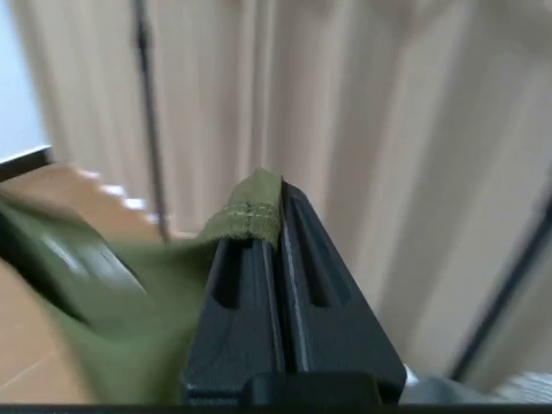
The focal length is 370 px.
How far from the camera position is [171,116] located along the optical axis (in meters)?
1.008

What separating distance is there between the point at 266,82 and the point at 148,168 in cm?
52.5

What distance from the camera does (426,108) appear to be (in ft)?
2.234

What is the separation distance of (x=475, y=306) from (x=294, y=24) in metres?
0.661

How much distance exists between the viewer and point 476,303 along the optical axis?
0.789 m

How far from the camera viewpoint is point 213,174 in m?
0.970

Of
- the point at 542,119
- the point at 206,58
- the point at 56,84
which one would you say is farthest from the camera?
the point at 56,84

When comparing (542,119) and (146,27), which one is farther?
(146,27)

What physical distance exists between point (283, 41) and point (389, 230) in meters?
0.448

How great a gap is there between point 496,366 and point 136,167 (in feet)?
3.628

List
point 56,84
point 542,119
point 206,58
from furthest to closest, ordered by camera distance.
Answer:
point 56,84
point 206,58
point 542,119

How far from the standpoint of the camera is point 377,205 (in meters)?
0.816

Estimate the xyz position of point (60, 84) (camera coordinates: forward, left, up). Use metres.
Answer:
(1.139, 0.696, 0.396)

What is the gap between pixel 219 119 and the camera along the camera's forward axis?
2.885 ft

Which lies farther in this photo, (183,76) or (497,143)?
(183,76)

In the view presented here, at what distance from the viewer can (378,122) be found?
70.3 cm

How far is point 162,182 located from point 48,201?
0.741m

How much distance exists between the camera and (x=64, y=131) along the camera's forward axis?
4.221ft

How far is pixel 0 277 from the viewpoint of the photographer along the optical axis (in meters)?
1.158

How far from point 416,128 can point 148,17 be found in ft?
2.106

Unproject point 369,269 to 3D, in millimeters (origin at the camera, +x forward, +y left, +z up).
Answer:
(925, -223, -151)

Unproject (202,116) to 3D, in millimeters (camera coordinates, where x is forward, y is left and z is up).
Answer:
(869, 173, 213)
